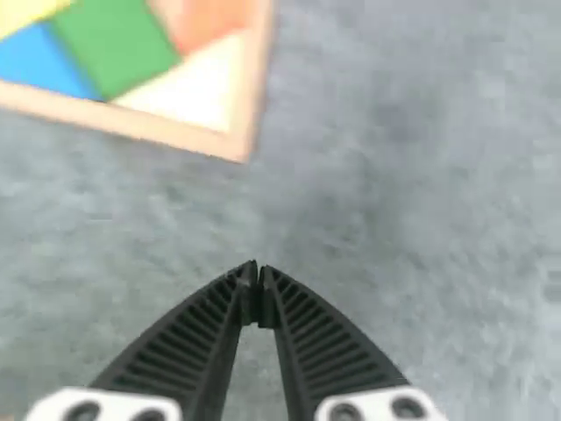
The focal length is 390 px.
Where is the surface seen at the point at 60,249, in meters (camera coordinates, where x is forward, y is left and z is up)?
(0.162, 0.093, -0.016)

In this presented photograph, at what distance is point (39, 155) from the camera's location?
159 mm

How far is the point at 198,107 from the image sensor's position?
17.2cm

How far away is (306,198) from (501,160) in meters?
0.115

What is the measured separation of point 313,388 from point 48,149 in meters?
0.142

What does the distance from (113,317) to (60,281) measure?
0.084ft

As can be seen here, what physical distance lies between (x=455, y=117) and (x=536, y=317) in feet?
0.409

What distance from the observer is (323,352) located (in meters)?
0.091

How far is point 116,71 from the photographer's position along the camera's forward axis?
0.156 metres

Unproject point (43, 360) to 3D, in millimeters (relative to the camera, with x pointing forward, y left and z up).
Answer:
(162, 101, -61)

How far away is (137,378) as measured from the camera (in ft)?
0.260

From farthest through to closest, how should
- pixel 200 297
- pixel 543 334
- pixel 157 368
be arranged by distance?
pixel 543 334 → pixel 200 297 → pixel 157 368

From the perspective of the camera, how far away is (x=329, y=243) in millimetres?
193

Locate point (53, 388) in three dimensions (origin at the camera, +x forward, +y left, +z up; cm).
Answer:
(16.3, 9.7, -7.3)

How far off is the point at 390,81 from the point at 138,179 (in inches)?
5.11

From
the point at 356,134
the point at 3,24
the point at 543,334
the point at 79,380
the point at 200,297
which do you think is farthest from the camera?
the point at 543,334

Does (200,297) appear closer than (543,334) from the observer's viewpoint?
Yes

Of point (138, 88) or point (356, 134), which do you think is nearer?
point (138, 88)

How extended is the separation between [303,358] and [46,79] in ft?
0.462

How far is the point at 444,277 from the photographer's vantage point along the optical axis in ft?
0.694

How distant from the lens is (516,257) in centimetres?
22.3

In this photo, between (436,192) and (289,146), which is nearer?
(289,146)

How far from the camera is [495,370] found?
0.728 ft
